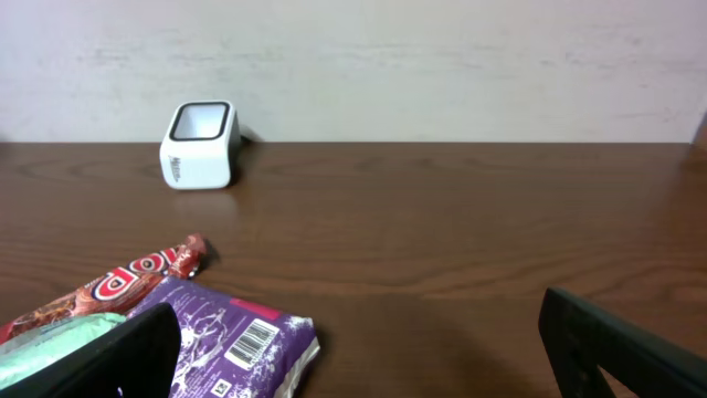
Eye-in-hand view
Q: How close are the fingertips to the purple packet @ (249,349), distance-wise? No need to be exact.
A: 14 cm
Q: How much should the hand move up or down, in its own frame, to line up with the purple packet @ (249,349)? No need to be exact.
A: Down: 9 cm
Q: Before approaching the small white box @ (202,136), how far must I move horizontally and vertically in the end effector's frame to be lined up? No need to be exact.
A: Left: 20 cm, down: 5 cm
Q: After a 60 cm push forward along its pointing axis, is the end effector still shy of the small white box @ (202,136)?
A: Nope
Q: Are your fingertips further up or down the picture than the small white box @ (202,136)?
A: Down
